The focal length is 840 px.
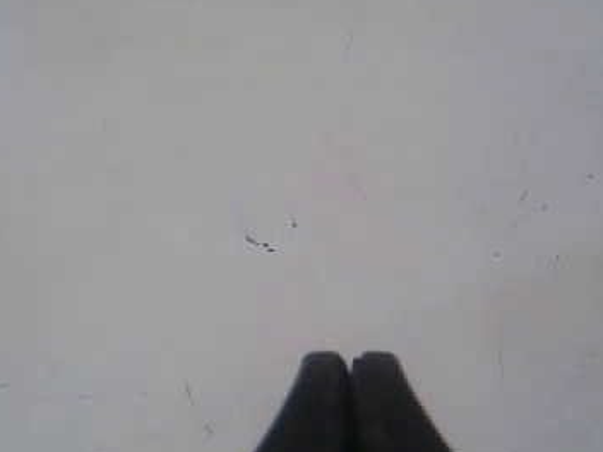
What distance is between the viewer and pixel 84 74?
0.418 metres

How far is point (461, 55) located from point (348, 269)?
0.155 metres

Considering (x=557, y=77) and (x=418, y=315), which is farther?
(x=557, y=77)

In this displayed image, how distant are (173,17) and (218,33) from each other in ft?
0.101

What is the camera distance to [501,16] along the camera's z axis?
0.440 metres

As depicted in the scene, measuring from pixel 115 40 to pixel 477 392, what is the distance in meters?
0.272

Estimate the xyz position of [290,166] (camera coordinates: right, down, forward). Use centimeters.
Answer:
(-0.5, -2.5, 35.9)

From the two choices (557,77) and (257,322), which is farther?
(557,77)

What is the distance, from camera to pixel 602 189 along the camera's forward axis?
0.340 metres

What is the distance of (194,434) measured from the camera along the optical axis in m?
0.267

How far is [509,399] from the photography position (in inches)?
10.66

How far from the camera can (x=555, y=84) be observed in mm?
393

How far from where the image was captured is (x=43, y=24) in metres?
0.455

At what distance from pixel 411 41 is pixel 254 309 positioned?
0.190 meters

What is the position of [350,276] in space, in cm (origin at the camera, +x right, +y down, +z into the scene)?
(1.8, 1.9, 31.2)

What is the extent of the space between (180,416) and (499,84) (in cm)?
22.2

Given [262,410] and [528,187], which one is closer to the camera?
[262,410]

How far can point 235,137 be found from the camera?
37.5 centimetres

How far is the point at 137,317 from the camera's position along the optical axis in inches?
11.92

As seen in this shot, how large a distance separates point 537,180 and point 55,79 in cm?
23.5

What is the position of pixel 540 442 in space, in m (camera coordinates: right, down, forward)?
(0.073, 0.066, 0.259)
